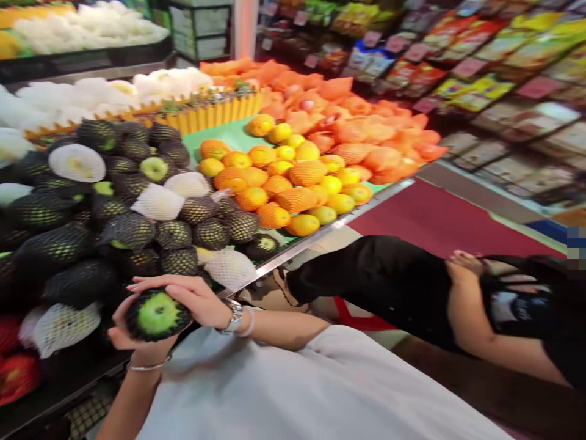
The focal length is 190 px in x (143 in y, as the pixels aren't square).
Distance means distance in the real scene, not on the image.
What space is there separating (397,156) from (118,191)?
86.5 centimetres

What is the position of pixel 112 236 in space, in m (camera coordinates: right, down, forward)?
(-0.268, 0.032, 0.224)

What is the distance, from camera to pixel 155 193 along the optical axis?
33.9 cm

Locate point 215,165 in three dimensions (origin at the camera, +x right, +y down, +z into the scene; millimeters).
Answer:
(-228, -216, 537)

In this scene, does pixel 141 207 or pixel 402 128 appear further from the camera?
pixel 402 128

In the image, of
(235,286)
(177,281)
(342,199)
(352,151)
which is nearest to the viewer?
(177,281)

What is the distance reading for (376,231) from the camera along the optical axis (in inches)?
74.84

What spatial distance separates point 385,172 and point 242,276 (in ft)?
2.239

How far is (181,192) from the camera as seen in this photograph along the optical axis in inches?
15.61

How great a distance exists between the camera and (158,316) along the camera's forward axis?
181 mm

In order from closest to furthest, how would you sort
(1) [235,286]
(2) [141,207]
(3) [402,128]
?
(2) [141,207]
(1) [235,286]
(3) [402,128]

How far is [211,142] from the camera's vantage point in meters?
0.540

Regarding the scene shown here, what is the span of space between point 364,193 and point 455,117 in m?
2.408

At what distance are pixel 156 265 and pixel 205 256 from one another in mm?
116

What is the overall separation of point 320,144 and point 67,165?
785 mm

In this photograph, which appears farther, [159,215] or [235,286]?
[235,286]

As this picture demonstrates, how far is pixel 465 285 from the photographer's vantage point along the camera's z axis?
842mm

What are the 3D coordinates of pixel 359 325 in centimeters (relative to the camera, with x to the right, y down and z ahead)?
(37.5, 85.1, 134.2)

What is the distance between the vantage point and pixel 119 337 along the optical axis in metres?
0.147

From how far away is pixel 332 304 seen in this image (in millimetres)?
1431

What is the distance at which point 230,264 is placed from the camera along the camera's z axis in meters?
0.407

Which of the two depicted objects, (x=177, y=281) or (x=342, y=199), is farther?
(x=342, y=199)

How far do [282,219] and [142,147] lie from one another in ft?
1.473
